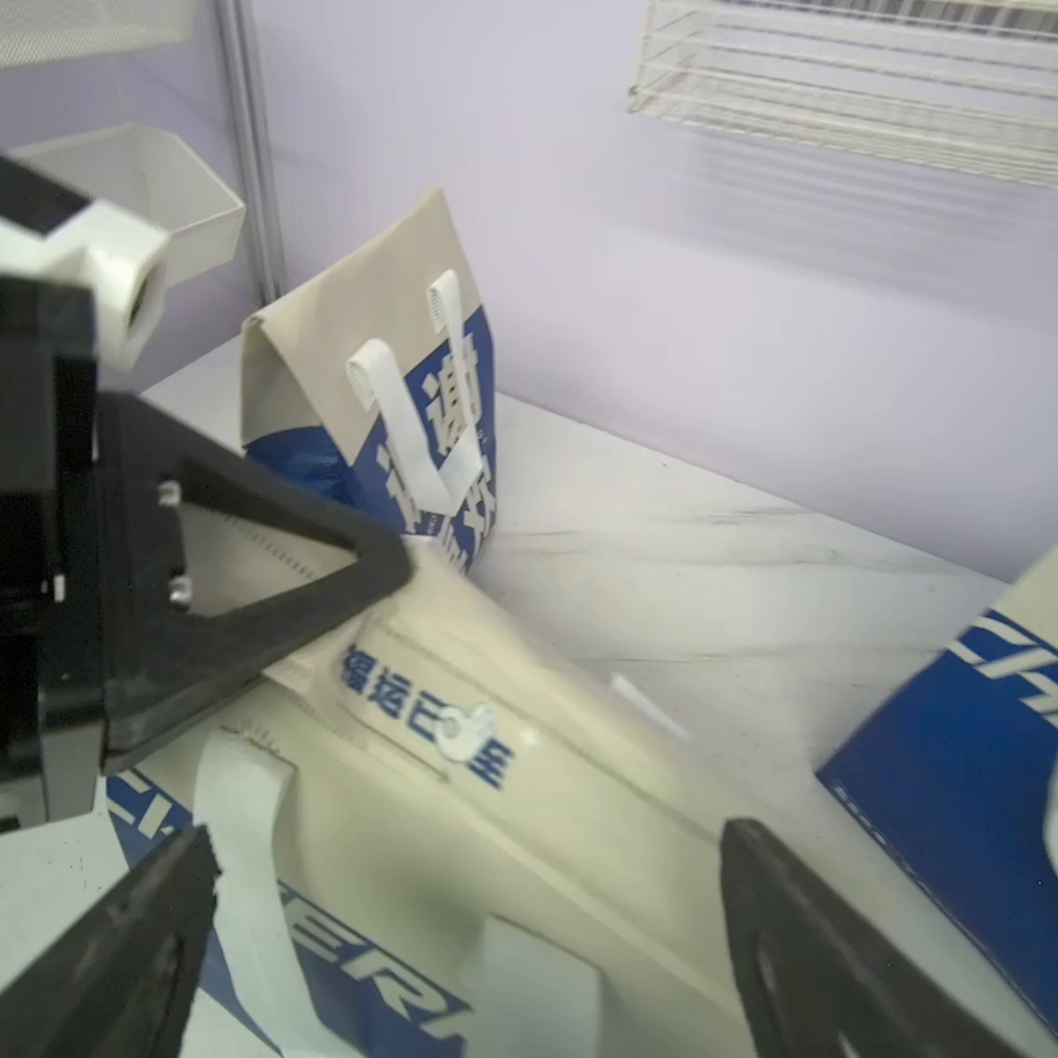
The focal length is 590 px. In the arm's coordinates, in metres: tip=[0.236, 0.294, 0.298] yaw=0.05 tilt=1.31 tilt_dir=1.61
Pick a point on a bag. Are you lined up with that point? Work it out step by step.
Bag: at (450, 798)
Where the gripper would land if lowered straight down: below the image
Gap right in the image: about -0.002 m
Gap up in the image: about 0.025 m
Image right, in the arm's axes = (cos(yaw), sin(yaw)) = (cos(0.05), sin(0.05)) = (0.999, 0.050)
Image up, in the arm's axes = (-sin(yaw), cos(yaw)) = (-0.050, 0.999)
Move = gap right * image right + gap up * image up = -0.002 * (0.999, 0.050) + 0.025 * (-0.050, 0.999) = (-0.003, 0.025) m
New position = tip + move = (0.236, 0.294) + (-0.003, 0.025) = (0.233, 0.319) m
Length of the move = sqrt((-0.003)^2 + 0.025^2) = 0.025 m
Lined up (within 0.02 m)? 0.025 >= 0.02, so no
